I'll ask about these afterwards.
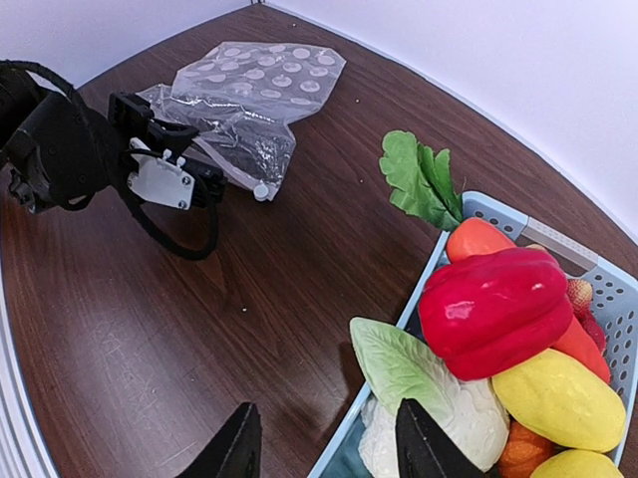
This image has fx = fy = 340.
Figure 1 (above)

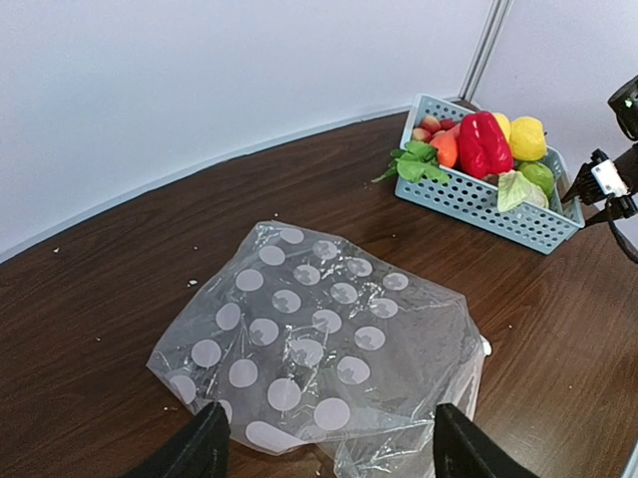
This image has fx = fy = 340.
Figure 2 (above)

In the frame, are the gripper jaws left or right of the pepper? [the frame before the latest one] Left
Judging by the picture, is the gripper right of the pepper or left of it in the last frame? Left
